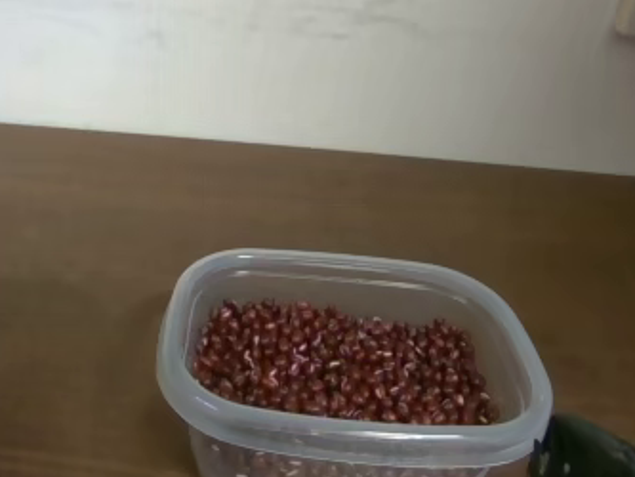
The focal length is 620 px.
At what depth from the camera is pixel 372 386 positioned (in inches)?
11.26

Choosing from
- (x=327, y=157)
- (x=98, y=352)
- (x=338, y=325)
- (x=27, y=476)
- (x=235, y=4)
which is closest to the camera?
(x=27, y=476)

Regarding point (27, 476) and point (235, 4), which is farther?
point (235, 4)

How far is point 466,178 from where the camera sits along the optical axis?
62.0 centimetres

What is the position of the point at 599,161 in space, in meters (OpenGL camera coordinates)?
(0.288, 0.081, -0.673)

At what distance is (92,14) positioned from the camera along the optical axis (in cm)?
54.7

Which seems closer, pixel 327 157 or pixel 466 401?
pixel 466 401

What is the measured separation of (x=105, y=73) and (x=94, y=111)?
4.2 cm

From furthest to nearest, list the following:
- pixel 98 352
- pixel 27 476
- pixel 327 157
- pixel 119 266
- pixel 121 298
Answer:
pixel 327 157, pixel 119 266, pixel 121 298, pixel 98 352, pixel 27 476

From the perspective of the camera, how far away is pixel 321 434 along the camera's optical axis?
22.8 centimetres

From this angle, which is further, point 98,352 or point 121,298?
point 121,298

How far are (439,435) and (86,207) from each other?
345 mm

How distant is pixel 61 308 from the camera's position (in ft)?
1.211

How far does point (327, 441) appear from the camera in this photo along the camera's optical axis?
229 mm

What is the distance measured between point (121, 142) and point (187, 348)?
14.75 inches

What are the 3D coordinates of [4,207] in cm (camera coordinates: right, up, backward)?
(-24.4, 2.4, -45.8)

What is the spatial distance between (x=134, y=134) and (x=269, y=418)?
44.9 centimetres

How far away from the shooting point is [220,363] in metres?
0.287

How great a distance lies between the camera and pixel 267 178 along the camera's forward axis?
0.562 metres

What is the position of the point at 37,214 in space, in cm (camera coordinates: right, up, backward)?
(-21.7, 1.8, -45.7)

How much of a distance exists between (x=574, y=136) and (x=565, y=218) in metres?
0.126

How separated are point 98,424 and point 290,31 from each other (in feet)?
1.328

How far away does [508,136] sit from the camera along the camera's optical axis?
0.649m
